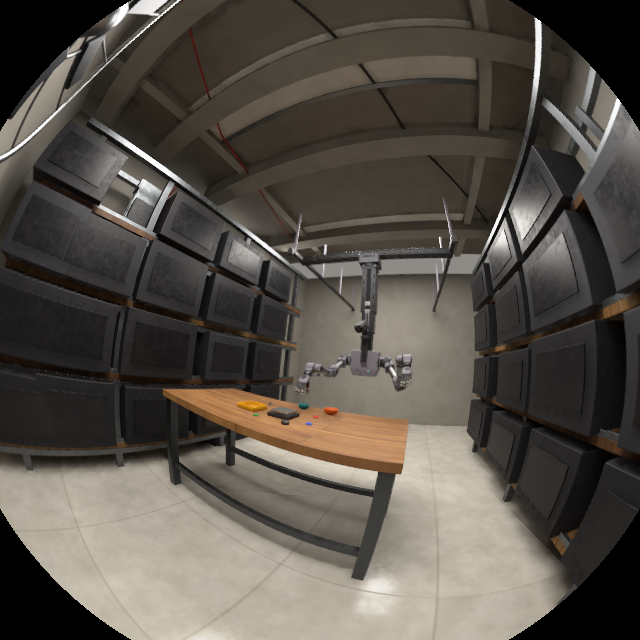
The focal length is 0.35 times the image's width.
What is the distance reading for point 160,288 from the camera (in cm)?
153.7

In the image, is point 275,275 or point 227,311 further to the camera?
point 275,275

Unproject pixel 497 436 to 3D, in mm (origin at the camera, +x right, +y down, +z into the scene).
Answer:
(1647, 1081, 1415)

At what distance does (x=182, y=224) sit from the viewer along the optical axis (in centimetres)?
167.0

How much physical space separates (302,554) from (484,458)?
2562 millimetres

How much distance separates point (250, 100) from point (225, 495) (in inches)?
120.41

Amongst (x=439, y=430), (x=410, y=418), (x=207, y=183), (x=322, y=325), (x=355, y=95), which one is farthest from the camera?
(x=322, y=325)

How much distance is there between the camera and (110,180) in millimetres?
928

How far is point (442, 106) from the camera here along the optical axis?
1179 millimetres

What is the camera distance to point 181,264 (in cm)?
171.9

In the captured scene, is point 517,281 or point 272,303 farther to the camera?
point 272,303

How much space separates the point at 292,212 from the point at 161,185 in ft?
6.814

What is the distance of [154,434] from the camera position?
4.556ft

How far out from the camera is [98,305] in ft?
3.396

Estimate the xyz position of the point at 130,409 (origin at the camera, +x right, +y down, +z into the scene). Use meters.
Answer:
(-1.504, 0.710, 1.225)

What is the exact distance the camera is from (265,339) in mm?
3089

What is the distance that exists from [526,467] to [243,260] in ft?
10.849

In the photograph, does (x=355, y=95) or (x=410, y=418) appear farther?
(x=410, y=418)

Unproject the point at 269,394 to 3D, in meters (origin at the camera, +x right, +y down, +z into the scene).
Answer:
(-0.712, 1.050, 2.986)

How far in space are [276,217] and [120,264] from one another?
9.139 ft

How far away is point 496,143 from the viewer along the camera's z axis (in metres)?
1.189

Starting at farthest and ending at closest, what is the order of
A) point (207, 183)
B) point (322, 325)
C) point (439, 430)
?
point (322, 325) > point (439, 430) > point (207, 183)

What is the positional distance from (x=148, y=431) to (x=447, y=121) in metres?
3.971
